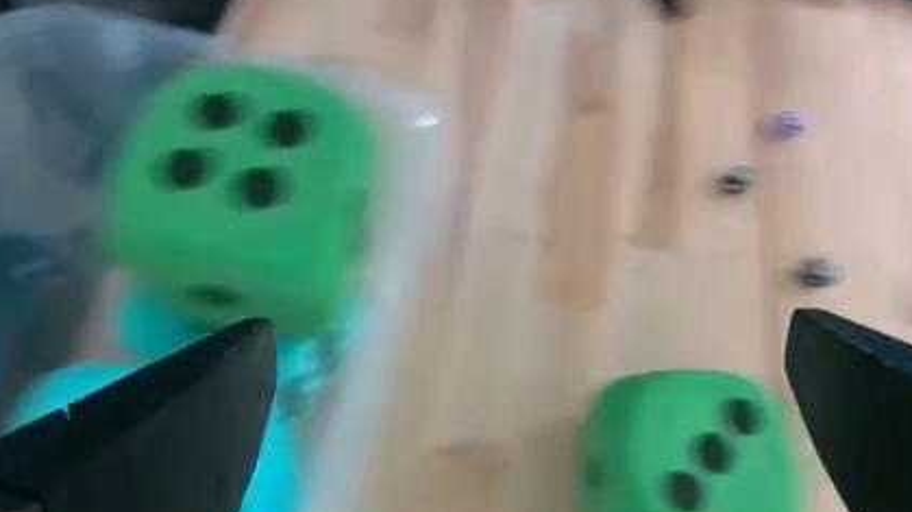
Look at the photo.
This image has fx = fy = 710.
how far sideways is the bright green die at pixel x=691, y=478 from the tool tip
Give it in meters. Tell me briefly.
Probably 0.074 m to the right.

remaining fingertip advance to the bright green die at pixel x=691, y=478, in meters? Answer in a sentence.
That'd be 0.138 m.

